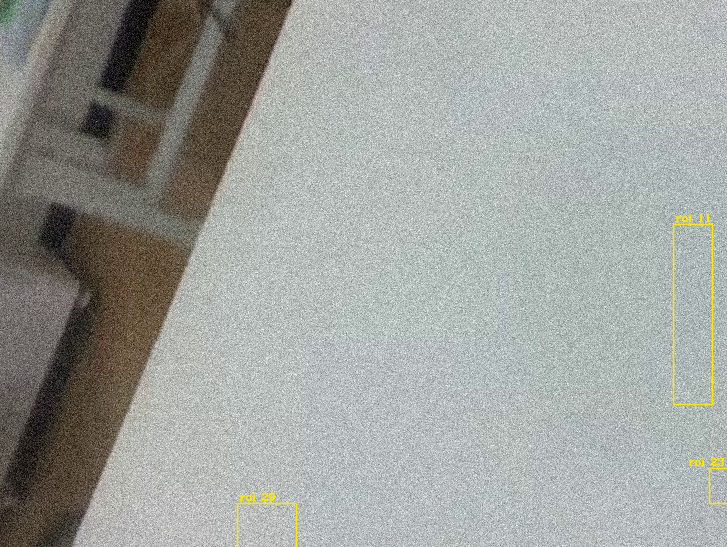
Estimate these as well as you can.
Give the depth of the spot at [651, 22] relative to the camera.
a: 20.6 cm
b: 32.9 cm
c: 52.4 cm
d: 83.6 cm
c
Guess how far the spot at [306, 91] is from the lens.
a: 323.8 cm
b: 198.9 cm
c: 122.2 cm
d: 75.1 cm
d
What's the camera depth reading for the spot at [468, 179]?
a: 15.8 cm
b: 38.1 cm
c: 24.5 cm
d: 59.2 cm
d
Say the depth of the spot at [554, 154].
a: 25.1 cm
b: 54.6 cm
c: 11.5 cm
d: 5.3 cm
b
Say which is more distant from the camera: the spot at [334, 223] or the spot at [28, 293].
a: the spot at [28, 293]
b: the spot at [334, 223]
a
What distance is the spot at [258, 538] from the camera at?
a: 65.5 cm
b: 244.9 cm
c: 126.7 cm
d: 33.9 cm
a
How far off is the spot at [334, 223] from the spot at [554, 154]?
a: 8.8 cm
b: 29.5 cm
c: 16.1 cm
c
